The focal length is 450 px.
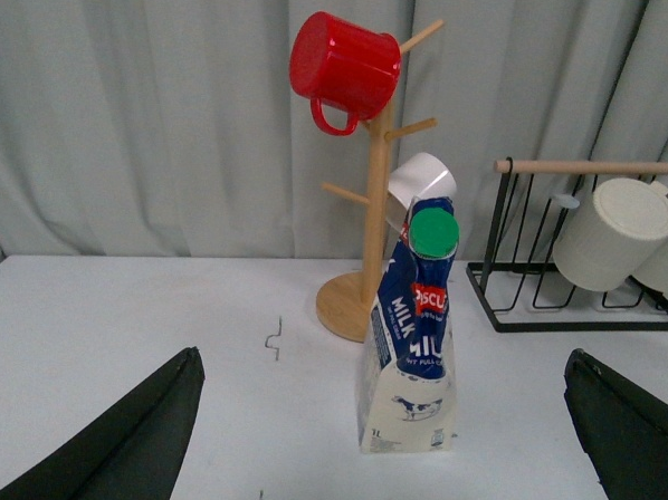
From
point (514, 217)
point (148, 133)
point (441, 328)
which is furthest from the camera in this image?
point (514, 217)

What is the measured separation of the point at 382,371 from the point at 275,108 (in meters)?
0.334

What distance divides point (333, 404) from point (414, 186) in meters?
0.230

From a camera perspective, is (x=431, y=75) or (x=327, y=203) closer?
(x=431, y=75)

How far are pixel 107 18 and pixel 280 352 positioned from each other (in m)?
0.381

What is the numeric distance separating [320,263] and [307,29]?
32.9cm

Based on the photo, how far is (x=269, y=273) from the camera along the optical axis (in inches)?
23.51

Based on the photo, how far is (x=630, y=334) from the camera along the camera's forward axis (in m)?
0.509

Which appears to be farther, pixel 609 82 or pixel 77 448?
pixel 609 82

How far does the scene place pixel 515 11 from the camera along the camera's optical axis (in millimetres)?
453

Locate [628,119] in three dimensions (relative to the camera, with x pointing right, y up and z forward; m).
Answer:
(0.332, 0.147, 0.500)

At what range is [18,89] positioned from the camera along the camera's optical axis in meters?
0.485

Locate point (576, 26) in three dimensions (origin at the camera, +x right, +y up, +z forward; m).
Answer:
(0.249, 0.230, 0.457)

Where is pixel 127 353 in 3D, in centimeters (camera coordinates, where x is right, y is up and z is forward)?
(-21.8, -10.9, 46.7)

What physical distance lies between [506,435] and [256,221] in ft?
1.236

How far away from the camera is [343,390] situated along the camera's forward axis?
16.88 inches

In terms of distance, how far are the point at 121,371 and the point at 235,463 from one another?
168mm

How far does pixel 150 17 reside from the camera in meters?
0.435

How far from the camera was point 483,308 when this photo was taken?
542 millimetres

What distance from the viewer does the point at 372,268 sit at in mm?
494

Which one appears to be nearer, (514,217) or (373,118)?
(373,118)

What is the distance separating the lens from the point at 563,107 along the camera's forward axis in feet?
1.636

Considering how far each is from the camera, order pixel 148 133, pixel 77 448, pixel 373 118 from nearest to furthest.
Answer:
pixel 77 448 → pixel 373 118 → pixel 148 133
